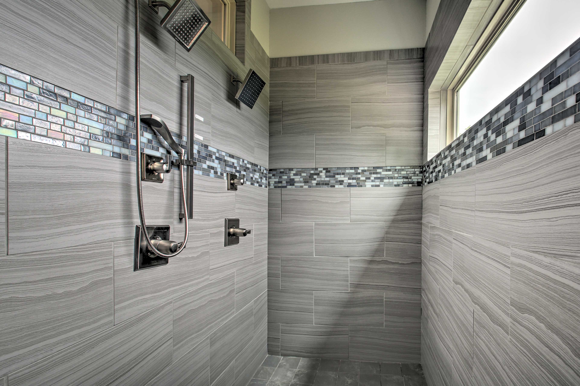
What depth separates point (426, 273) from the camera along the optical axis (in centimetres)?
227

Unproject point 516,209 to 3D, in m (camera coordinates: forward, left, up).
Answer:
(0.93, -0.64, -0.05)

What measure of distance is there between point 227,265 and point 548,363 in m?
1.52

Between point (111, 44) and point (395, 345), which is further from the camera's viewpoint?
point (395, 345)

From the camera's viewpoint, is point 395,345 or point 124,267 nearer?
point 124,267

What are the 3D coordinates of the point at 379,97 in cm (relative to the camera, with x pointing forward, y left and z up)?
(259, -71, 76)

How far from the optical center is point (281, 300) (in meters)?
2.65

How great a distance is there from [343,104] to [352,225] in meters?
0.98

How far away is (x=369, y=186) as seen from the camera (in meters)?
2.58

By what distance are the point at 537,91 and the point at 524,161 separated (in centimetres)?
18

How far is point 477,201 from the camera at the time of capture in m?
1.25

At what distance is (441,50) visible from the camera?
1966mm

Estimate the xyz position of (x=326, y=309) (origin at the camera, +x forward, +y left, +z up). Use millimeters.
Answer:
(2596, -294, -924)

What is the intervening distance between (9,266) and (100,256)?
27 cm

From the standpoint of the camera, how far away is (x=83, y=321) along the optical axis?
945mm

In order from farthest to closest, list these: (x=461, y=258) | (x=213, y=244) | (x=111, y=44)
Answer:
1. (x=213, y=244)
2. (x=461, y=258)
3. (x=111, y=44)

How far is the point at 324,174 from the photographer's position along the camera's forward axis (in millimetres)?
2627

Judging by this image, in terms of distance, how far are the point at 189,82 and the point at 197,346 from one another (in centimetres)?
125

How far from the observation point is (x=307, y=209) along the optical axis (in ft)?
8.67

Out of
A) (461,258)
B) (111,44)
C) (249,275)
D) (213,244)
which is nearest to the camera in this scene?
(111,44)

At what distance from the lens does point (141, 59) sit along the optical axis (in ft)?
3.98

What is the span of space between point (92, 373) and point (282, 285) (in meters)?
1.78

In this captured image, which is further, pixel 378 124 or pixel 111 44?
pixel 378 124
